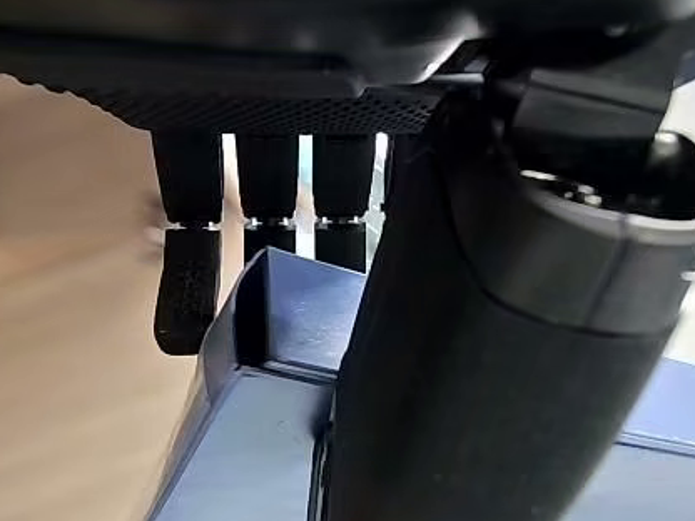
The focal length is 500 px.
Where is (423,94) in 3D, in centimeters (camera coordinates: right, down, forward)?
(1.4, -3.2, 9.5)

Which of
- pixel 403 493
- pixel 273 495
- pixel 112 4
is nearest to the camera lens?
pixel 112 4

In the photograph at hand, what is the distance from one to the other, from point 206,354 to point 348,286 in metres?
0.035

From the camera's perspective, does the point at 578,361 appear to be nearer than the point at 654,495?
Yes

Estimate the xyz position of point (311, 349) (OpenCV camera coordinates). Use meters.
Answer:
(-0.007, 0.017, 0.100)

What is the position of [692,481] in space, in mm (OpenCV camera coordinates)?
(91, 58, 144)

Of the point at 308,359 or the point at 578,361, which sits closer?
the point at 578,361

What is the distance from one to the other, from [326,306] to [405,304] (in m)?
0.046

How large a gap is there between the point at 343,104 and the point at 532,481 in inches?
2.79

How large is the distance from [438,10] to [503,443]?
5.2 cm

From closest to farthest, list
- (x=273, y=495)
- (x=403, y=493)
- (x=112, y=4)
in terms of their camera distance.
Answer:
1. (x=112, y=4)
2. (x=403, y=493)
3. (x=273, y=495)

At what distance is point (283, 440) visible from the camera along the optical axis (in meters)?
0.107

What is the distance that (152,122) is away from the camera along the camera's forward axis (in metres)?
0.100

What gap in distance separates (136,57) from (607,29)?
0.053 meters

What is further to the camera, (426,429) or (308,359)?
(308,359)

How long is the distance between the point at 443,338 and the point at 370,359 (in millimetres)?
15

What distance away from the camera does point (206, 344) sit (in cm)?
11.2

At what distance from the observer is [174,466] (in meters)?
0.112

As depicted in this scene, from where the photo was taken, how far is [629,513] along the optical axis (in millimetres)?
151

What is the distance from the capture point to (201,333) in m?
0.143

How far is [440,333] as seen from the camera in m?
0.063

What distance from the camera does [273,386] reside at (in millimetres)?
98

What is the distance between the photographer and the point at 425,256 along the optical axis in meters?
0.061
